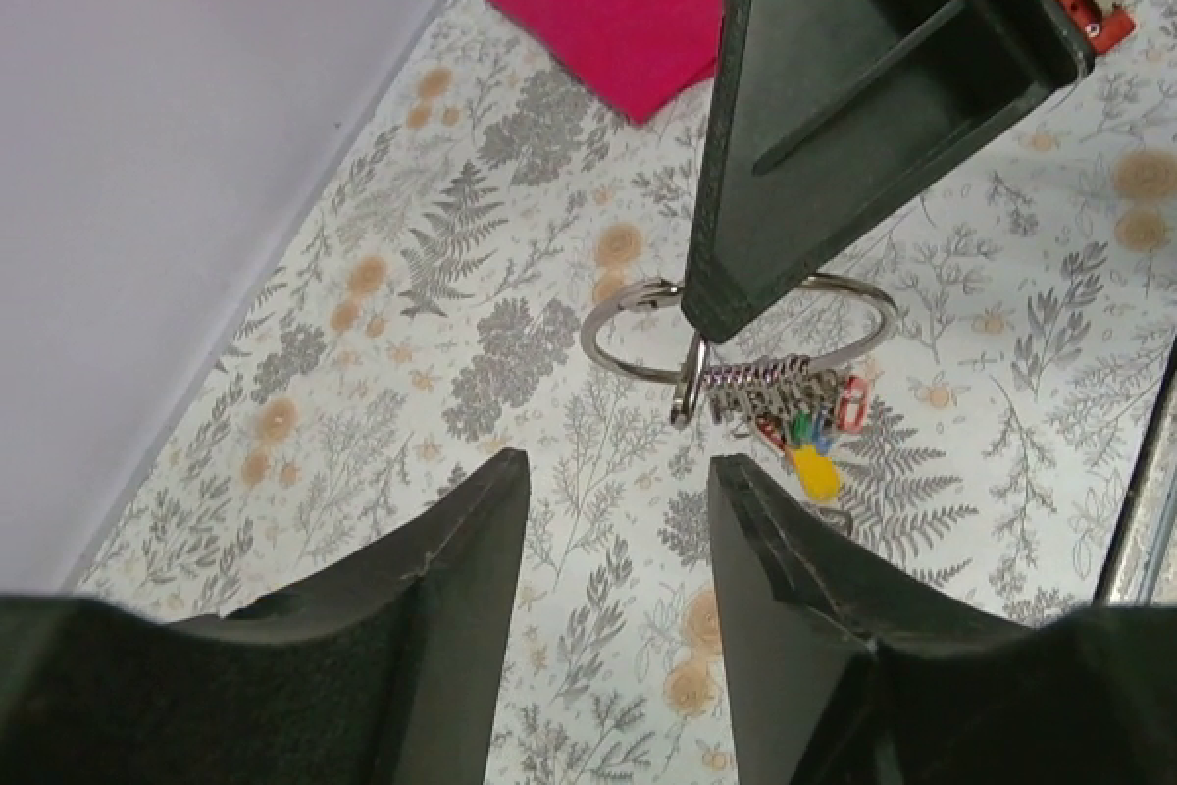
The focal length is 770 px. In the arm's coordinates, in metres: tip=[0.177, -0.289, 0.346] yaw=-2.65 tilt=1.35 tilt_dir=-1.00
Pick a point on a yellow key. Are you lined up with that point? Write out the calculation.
Yellow key: pixel (817, 471)
Spot straight below the gripper: (804, 654)
Gap right in the image ≈ 0.019 m
Gap up in the image ≈ 0.105 m
Image right, in the arm's axes = (cos(yaw), sin(yaw)) = (cos(-2.65), sin(-2.65)) = (-0.882, -0.472)
Image up, in the arm's axes = (-sin(yaw), cos(yaw)) = (0.472, -0.882)
Move = gap right * image right + gap up * image up = 0.019 * (-0.882, -0.472) + 0.105 * (0.472, -0.882) = (0.033, -0.102) m
Target = tip + move = (0.177, -0.289) + (0.033, -0.102) = (0.210, -0.391) m
Length of the move = sqrt(0.033^2 + (-0.102)^2) = 0.107 m
Lined up (within 0.02 m)? 0.107 >= 0.02, so no
